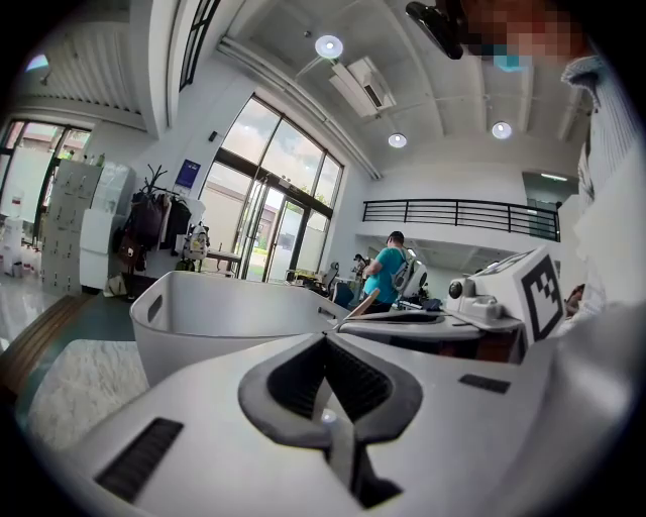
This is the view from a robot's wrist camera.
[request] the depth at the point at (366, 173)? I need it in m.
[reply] 5.13
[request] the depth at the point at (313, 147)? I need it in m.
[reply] 3.85
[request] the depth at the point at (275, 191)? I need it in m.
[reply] 3.32
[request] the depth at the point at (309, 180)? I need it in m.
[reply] 3.95
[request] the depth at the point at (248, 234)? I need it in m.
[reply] 2.52
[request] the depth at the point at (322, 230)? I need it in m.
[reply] 4.56
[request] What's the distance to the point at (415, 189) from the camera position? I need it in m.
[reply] 4.15
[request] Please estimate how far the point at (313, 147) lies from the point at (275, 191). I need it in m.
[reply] 1.92
